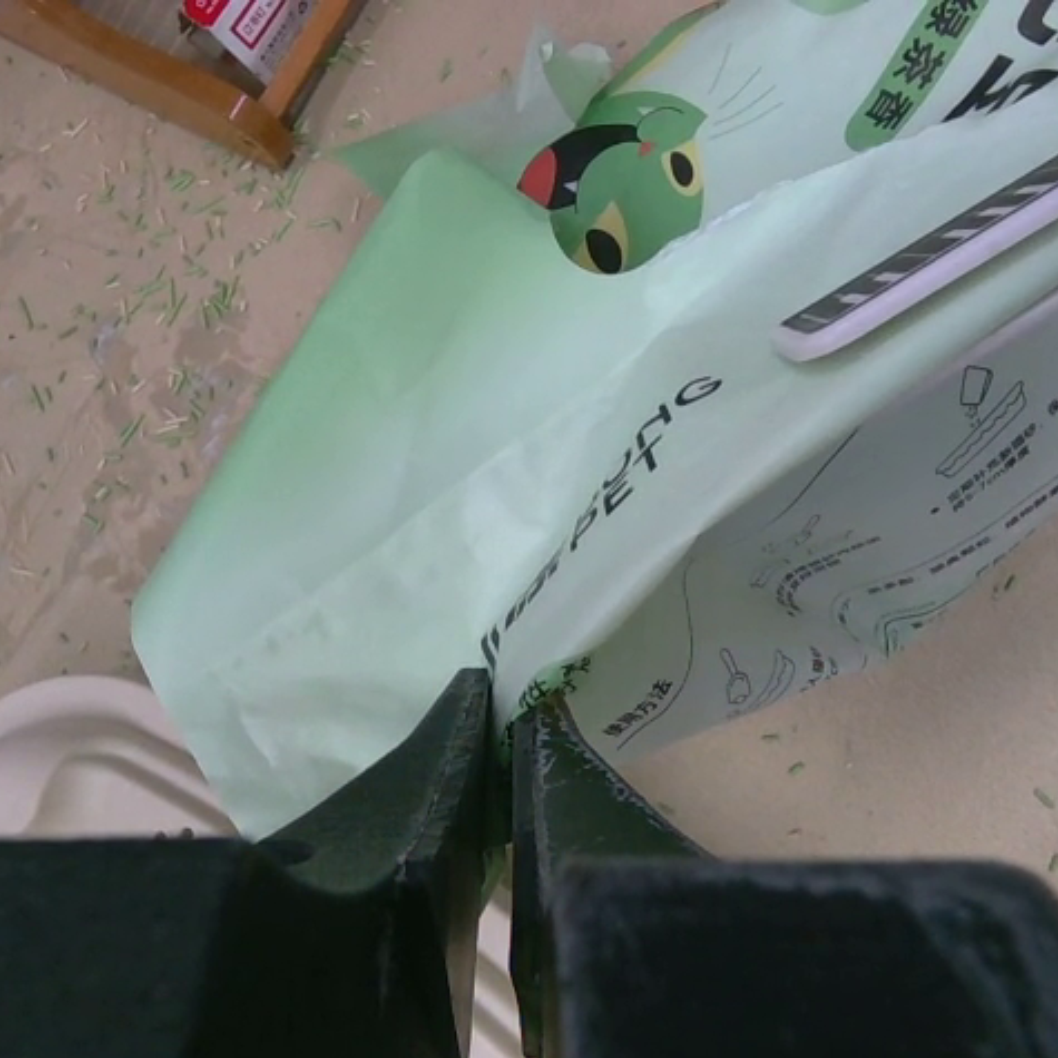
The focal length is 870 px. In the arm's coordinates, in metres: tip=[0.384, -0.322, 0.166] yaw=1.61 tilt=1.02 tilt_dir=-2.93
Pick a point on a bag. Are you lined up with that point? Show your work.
Bag: at (669, 488)
Where the gripper would land if lowered straight down: (639, 687)
Offset right in the image: about 0.031 m
Offset up in the image: about 0.027 m
Image right, in the arm's axes = (cos(yaw), sin(yaw)) = (cos(1.61), sin(1.61)) = (-0.039, 0.999)
Image up, in the arm's axes = (-sin(yaw), cos(yaw)) = (-0.999, -0.039)
Move = offset right * image right + offset up * image up = 0.031 * (-0.039, 0.999) + 0.027 * (-0.999, -0.039) = (-0.028, 0.030) m
New position = tip + move = (0.384, -0.322) + (-0.028, 0.030) = (0.356, -0.292) m
Length of the move = sqrt((-0.028)^2 + 0.030^2) = 0.041 m
Lined up (within 0.02 m)? 0.041 >= 0.02, so no
